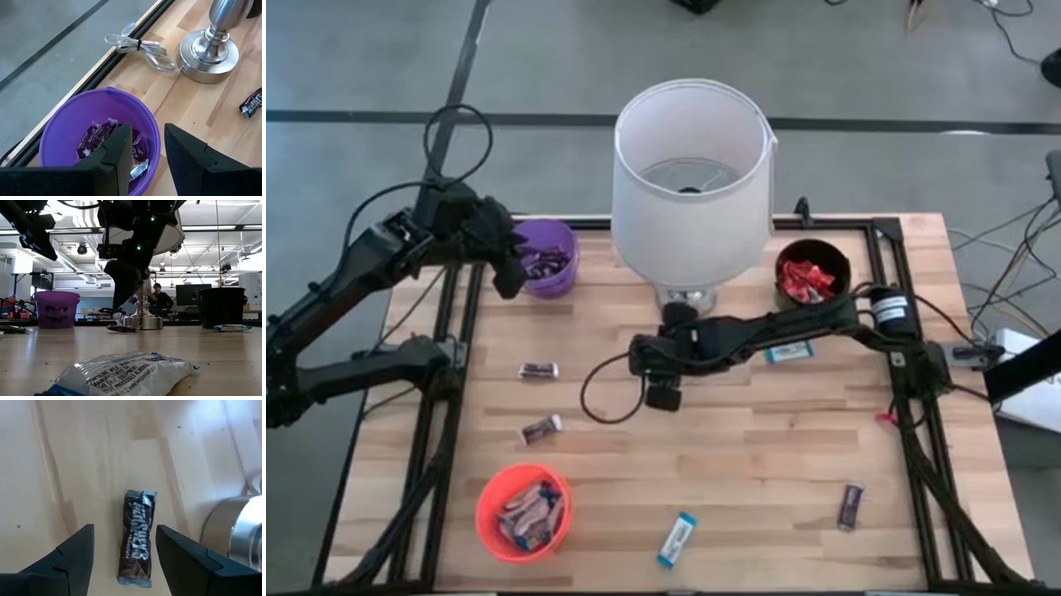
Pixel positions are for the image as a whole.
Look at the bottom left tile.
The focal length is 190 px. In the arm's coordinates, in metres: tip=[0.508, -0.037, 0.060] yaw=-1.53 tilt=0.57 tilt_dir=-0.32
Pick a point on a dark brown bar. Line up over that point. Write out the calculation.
Dark brown bar: pixel (138, 537)
Spot straight below the gripper: (108, 535)
Error right in the picture ≈ 0.023 m
Error up in the picture ≈ -0.002 m
Picture right, in the arm's axes = (cos(yaw), sin(yaw)) = (cos(-1.53), sin(-1.53)) = (0.041, -0.999)
Picture up, in the arm's axes = (-sin(yaw), cos(yaw)) = (0.999, 0.041)
Move = error right × picture right + error up × picture up = 0.023 × (0.041, -0.999) + (-0.002) × (0.999, 0.041) = (-0.001, -0.023) m
Goal = tip + move = (0.508, -0.037) + (-0.001, -0.023) = (0.507, -0.060) m
Length of the move = √((-0.001)² + (-0.023)²) = 0.023 m
Lined up before the move (within 0.02 m)? 0.023 ≥ 0.02, so no
